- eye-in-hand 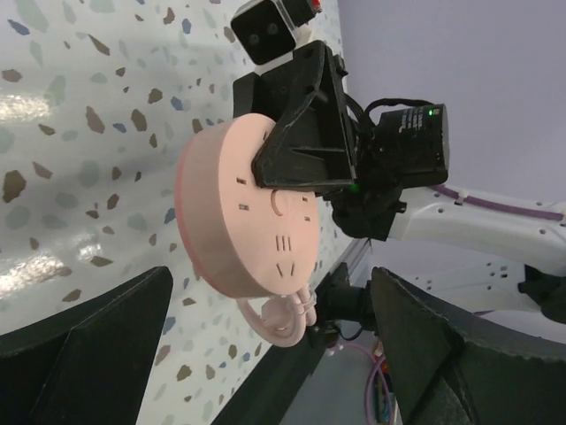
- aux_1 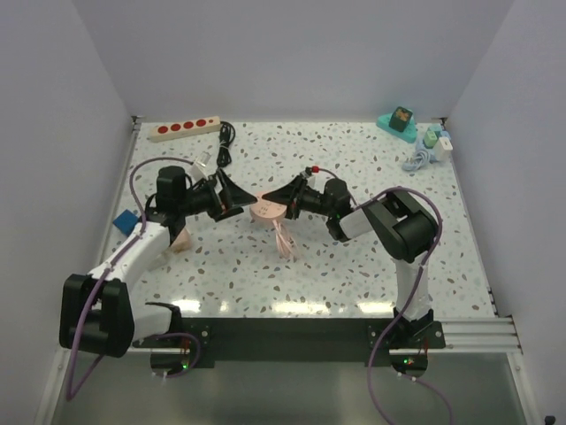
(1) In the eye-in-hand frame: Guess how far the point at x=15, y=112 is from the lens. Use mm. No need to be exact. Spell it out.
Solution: two hundred fourteen millimetres
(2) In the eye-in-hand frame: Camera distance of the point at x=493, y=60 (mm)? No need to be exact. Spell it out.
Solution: six hundred fifty millimetres
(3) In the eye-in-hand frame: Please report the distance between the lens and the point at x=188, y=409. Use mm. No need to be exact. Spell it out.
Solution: three hundred forty-five millimetres
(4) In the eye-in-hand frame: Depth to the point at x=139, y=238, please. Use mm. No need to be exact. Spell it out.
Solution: two hundred ninety-five millimetres
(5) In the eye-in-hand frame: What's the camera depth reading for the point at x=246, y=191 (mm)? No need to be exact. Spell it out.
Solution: one hundred sixty-nine millimetres
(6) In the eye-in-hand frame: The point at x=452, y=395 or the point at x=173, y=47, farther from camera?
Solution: the point at x=173, y=47
